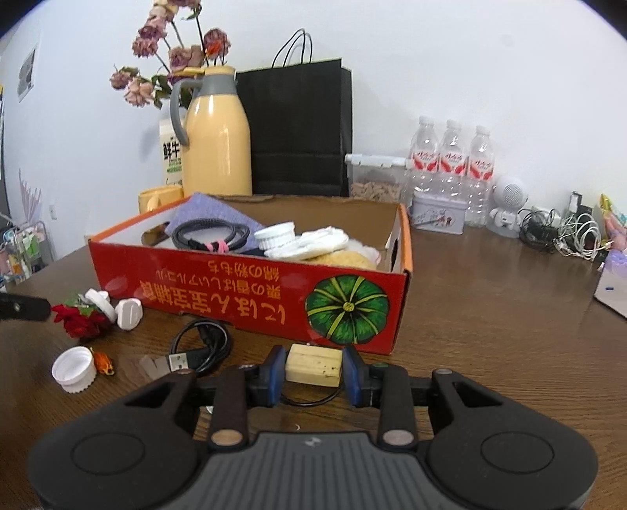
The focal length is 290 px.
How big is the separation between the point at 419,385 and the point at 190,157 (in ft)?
1.738

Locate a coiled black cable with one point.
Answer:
[212, 234]

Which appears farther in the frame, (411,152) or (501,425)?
(411,152)

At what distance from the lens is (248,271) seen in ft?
0.685

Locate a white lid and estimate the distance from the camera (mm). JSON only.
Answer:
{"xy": [275, 239], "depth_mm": 271}

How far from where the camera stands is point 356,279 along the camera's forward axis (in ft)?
0.626

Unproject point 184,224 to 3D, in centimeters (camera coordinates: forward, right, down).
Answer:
(31.9, -15.4, -6.9)

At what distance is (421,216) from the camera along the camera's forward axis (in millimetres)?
514

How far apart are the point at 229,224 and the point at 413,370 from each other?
264mm

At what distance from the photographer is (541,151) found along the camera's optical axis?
472mm

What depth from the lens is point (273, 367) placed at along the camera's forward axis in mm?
108

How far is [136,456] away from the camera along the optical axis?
4.4cm

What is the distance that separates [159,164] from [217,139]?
19.11 inches

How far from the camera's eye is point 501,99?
1.498ft

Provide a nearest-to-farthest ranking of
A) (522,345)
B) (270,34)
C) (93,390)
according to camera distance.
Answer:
(93,390) → (522,345) → (270,34)

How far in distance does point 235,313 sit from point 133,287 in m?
0.124

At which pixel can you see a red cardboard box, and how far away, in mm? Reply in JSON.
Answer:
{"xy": [251, 290], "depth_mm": 217}

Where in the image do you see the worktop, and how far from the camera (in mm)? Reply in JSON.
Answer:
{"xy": [490, 314], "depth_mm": 267}

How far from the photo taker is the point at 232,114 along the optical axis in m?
0.456

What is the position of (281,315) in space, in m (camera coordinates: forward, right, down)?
(0.222, -0.025, 0.025)

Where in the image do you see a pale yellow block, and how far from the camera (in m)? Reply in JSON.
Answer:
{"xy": [314, 365], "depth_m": 0.128}

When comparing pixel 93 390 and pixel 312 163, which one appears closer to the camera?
pixel 93 390
